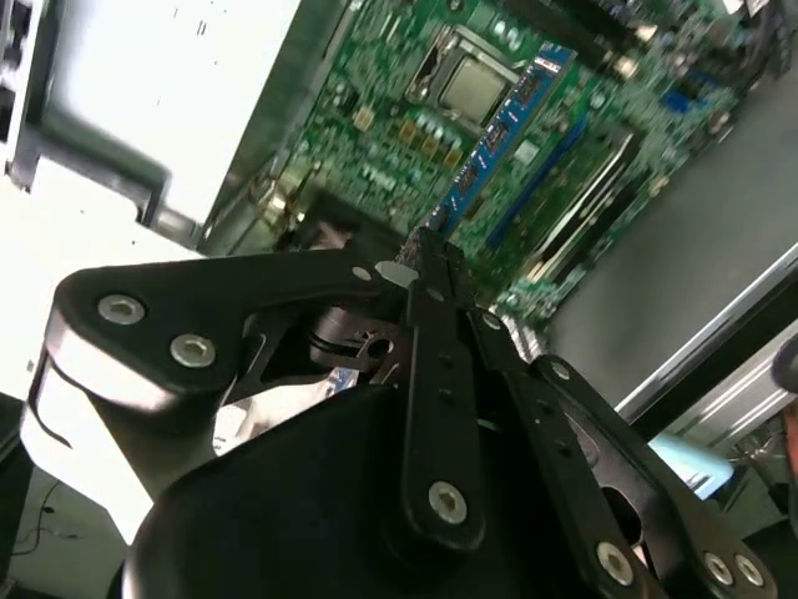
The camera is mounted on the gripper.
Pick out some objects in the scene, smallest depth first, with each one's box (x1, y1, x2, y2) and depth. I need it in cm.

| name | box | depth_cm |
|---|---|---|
| green computer motherboard | [281, 0, 738, 322] | 33.0 |
| light blue plastic object | [650, 434, 733, 499] | 48.9 |

